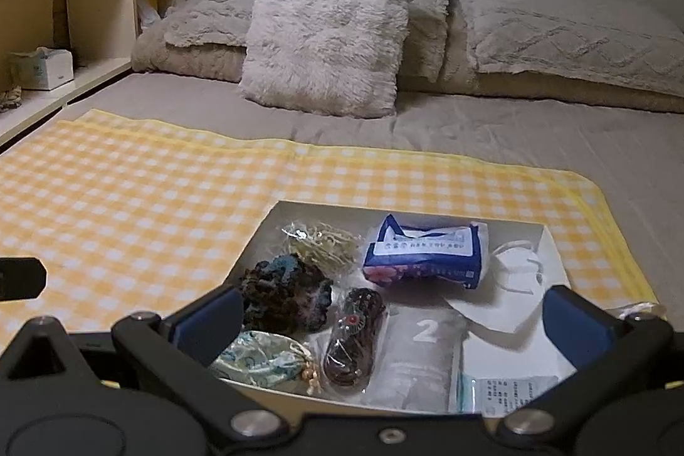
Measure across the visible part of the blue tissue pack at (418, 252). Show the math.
Real span: about 11.9 cm
Edge pixels: (366, 248), (487, 259)
Span in the image = sqrt((487 - 366)^2 + (259 - 248)^2) = 121 px
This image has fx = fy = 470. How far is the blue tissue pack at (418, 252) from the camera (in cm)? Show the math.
Distance = focal length * real span / span in the image = 470 * 11.9 / 121 = 46.2 cm
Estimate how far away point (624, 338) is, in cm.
7.8
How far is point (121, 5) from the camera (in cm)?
102.0
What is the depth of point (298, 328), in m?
0.402
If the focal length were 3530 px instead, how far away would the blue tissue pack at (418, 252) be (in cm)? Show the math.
Distance = focal length * real span / span in the image = 3530 * 11.9 / 121 = 347.2 cm
